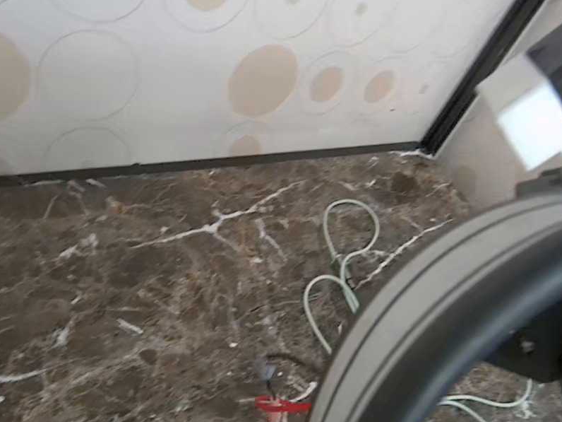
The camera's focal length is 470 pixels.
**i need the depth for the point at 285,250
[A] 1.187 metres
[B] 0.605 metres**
[B]

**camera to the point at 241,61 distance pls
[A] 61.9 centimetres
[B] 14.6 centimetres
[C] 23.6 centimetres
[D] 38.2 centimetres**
[A]

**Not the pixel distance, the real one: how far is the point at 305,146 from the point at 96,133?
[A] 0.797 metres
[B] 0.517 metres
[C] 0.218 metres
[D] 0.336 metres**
[D]

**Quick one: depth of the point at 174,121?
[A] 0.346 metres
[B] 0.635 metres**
[B]

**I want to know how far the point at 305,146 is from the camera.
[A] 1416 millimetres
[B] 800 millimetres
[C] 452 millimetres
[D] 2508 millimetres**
[B]

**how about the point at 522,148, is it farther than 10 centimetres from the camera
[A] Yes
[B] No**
[A]

